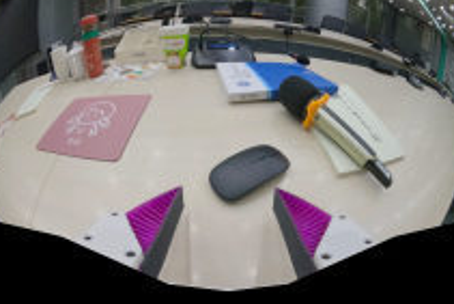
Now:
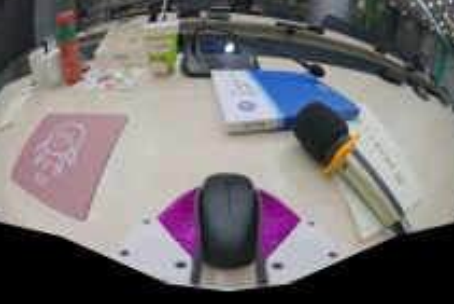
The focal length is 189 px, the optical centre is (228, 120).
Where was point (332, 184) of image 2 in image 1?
[311, 135]
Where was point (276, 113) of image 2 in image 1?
[266, 87]
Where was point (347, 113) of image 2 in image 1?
[325, 88]
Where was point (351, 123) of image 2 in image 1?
[331, 98]
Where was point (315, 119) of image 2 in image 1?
[292, 86]
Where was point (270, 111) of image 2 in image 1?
[261, 86]
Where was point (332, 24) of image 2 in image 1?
[330, 25]
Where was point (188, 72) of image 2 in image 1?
[197, 65]
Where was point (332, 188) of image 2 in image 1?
[311, 138]
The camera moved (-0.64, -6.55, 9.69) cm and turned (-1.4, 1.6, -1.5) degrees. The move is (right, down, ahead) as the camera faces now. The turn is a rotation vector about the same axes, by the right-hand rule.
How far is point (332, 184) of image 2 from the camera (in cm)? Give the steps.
Match in image 1: (311, 135)
Lens distortion: too large to triangulate
Estimated depth ≈ 22.3 cm
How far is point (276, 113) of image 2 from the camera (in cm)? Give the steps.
Match in image 1: (266, 87)
Lens distortion: small
Without the rotation = (266, 87) rotated by (1.4, -1.6, 1.5) degrees = (262, 83)
Disparity in y = 83 - 113 = -30 px
Pixels from centre = 83 - 120 = -37 px
Depth = (focal length * move down - pixels from centre * move ahead) / disparity = (189 * (-6.55) - (-37) * 9.69) / (-30) = (-1237.95 - (-358.53)) / (-30) = -879.42 / (-30) = 29.3 cm
